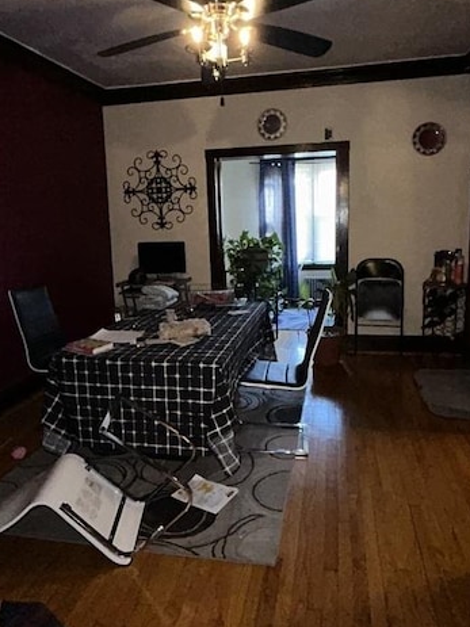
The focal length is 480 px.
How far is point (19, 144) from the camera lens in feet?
12.2

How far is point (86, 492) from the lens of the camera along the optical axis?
219 centimetres

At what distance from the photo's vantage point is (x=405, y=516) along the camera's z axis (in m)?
2.28

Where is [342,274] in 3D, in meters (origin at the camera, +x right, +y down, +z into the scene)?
(1.01, -0.39, 4.48)

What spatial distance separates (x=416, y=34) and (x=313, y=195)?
3.62 m

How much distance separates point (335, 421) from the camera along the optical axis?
3241mm

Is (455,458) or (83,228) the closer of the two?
(455,458)

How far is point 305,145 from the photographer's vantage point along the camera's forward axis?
15.0ft

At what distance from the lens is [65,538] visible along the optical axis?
2.21 m

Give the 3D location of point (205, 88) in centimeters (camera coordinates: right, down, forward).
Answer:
(-30, -227, 468)

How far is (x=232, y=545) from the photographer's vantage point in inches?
83.0

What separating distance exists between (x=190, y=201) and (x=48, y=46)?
1914 millimetres

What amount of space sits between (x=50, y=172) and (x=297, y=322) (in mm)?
3226

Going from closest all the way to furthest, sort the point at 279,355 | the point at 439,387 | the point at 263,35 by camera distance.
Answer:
1. the point at 263,35
2. the point at 439,387
3. the point at 279,355

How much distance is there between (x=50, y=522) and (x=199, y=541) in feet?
2.46

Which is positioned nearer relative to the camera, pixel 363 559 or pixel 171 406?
pixel 363 559

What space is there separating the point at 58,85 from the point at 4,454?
3.15m

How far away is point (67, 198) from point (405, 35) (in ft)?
10.5

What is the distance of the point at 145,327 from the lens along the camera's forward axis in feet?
10.2

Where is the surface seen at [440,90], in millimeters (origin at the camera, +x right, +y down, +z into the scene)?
(1887, -2058, 4256)

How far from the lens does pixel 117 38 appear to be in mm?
3494

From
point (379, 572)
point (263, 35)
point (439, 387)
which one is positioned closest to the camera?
point (379, 572)

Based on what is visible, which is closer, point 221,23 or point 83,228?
point 221,23
